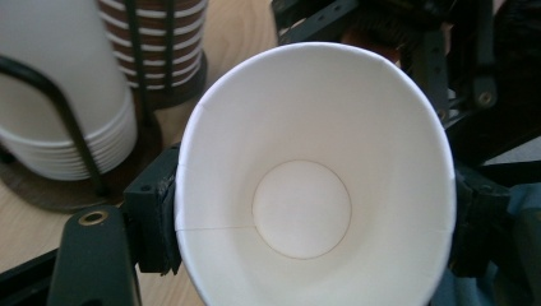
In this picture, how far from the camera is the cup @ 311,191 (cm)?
Around 10.6 cm.
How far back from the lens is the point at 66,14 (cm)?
Maybe 11.5 cm.
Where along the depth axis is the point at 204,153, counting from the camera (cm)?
The depth is 7.5 cm.
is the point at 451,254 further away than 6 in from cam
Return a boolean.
false
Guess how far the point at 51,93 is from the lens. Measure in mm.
104 mm from the camera.
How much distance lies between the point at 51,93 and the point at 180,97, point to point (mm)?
They're about 152 mm apart.
